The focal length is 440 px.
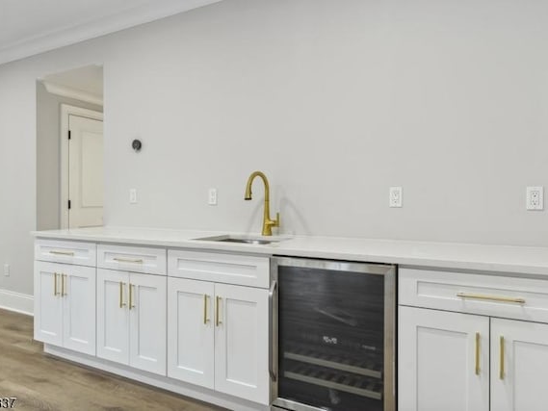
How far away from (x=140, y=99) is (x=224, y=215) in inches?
47.0

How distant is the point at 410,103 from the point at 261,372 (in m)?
1.61

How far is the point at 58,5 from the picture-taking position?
3272mm

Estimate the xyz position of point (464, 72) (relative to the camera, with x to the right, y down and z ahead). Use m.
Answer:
(0.98, -0.68, 2.24)

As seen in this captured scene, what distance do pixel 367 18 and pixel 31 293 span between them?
12.5ft

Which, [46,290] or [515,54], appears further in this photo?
[46,290]

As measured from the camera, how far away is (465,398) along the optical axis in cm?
171

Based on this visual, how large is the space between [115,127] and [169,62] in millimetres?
733

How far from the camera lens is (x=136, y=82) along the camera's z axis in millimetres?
3372

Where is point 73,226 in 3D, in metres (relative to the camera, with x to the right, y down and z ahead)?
(-2.11, 0.22, 4.59)

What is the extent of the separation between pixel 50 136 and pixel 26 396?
2.65 metres

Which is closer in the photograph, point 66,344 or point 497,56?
point 497,56

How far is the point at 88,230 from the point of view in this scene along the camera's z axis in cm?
317

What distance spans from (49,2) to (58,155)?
160 cm

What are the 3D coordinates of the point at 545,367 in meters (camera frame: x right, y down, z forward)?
(0.98, 0.59, 1.58)

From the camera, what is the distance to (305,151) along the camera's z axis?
266cm

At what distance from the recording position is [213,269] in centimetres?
230

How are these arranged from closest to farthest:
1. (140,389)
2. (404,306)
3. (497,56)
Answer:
1. (404,306)
2. (497,56)
3. (140,389)

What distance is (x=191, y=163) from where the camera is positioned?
122 inches

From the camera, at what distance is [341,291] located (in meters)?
1.95

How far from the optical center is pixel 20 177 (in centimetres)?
423

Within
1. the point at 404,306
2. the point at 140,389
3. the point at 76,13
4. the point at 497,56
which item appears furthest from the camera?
the point at 76,13
